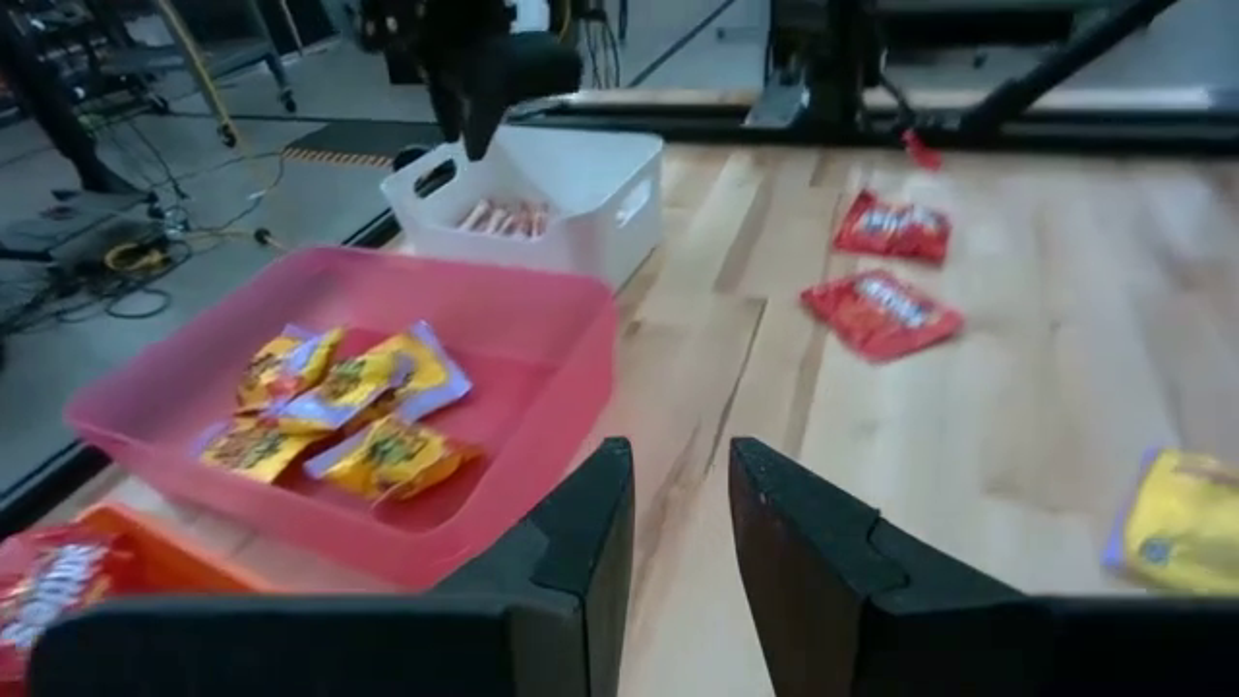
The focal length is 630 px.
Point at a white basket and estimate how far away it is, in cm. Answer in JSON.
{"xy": [587, 171], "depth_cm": 53.9}
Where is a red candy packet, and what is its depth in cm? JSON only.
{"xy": [66, 564], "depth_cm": 24.6}
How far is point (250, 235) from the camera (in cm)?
274.6
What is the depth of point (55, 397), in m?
1.969
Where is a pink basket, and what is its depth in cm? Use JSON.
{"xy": [523, 322], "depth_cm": 40.6}
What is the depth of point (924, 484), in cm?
31.0
